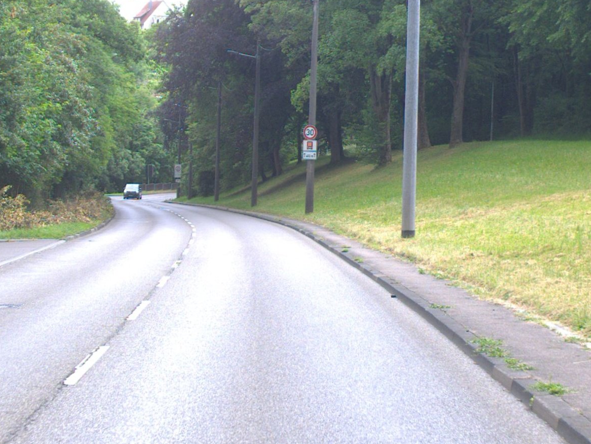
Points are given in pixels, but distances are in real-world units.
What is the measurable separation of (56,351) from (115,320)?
3211mm

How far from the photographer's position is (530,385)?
12467 millimetres

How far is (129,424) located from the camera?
11.2m

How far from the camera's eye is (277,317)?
19.8 meters

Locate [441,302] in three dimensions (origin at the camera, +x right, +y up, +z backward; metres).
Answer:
(1.76, -0.96, -20.78)

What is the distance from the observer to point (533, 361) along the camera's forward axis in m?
14.1

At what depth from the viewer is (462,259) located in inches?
1163

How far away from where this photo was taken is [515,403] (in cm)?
1224

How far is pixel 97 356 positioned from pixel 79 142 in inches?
1848

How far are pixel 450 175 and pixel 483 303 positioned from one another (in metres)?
49.8

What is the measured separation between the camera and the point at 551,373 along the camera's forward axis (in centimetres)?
1306

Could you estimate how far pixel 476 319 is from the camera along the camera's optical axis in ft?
59.2

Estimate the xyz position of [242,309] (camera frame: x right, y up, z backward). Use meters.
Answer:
(-0.64, -1.05, -20.85)

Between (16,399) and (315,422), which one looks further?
(16,399)

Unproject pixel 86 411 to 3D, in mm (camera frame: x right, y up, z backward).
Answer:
(-1412, -1272, -11691)

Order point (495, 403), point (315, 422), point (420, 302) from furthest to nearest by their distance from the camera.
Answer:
point (420, 302) > point (495, 403) > point (315, 422)

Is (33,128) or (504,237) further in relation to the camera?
(33,128)

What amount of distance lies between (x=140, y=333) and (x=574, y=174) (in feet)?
122

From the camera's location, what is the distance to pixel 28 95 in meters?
46.0

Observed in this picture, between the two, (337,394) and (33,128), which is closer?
(337,394)

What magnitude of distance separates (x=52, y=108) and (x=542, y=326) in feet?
114

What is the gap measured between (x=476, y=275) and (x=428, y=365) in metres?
11.2

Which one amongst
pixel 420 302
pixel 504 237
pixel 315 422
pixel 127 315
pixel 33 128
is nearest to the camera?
pixel 315 422
